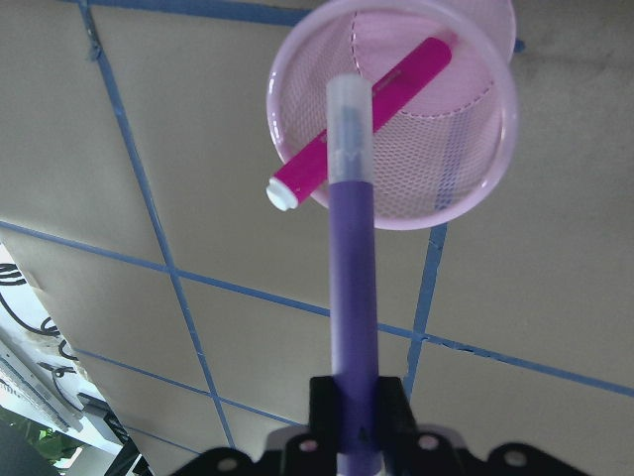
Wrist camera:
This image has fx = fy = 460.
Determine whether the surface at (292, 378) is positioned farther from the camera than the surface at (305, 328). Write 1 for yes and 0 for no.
1
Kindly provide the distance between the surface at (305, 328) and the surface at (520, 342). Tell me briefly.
~0.187 meters
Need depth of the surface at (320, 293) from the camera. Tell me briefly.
Around 0.394 meters.
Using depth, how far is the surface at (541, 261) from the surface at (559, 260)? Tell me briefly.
Roughly 0.010 meters.
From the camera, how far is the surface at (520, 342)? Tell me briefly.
0.350 meters from the camera.
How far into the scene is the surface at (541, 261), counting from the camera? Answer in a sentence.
Its depth is about 0.296 meters.
